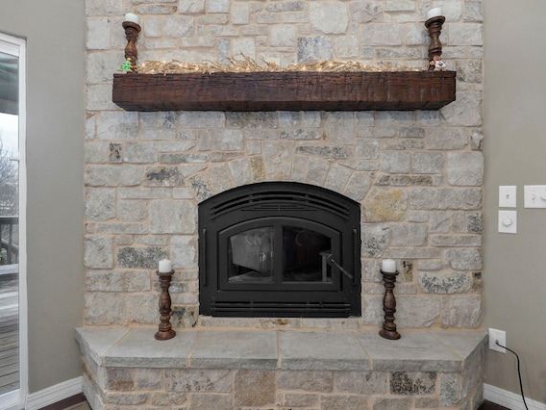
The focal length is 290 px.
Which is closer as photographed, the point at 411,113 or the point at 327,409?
the point at 327,409

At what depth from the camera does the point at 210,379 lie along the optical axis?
1.45 metres

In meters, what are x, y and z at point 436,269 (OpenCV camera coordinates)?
(0.98, 0.39, 1.77)

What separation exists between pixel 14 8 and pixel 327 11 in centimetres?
174

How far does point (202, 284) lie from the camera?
69.7 inches

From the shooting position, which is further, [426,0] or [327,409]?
[426,0]

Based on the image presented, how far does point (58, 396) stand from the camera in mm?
1617

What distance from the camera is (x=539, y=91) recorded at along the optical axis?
1602 millimetres

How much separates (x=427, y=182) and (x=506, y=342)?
3.30 ft

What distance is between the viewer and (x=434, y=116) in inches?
69.8

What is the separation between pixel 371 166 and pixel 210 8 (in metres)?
1.38

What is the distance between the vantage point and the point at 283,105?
1652 millimetres

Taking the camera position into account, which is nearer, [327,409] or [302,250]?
[327,409]

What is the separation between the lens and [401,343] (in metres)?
1.61

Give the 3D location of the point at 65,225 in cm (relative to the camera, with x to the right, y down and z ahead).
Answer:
(-124, 12, 166)

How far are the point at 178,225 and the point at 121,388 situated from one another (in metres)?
0.89

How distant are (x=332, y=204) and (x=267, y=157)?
0.50 m

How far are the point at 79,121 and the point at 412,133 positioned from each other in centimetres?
203

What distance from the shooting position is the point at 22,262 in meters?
1.56

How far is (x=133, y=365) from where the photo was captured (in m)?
1.43

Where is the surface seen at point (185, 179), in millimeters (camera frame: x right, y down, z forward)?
(-545, -157, 1742)
